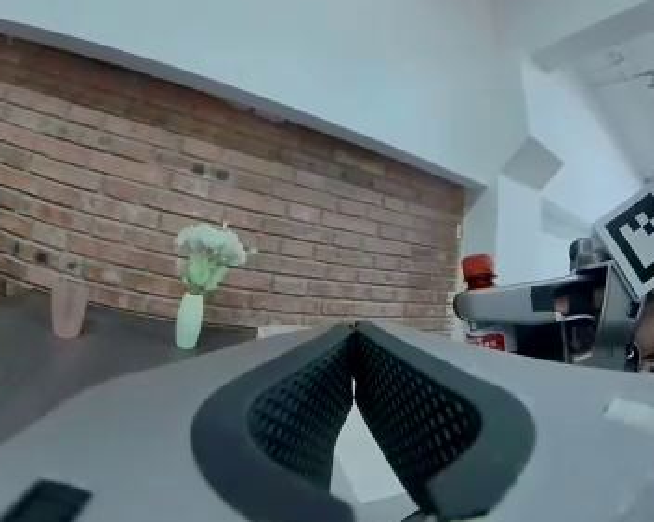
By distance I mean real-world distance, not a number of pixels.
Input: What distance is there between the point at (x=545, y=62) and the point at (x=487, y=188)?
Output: 0.826 m
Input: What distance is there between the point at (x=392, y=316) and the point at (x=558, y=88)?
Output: 2.206 m
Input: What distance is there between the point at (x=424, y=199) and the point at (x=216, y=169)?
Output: 0.847 m
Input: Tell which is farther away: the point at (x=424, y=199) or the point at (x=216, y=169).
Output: The point at (x=424, y=199)
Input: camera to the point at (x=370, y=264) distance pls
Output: 1.070 m
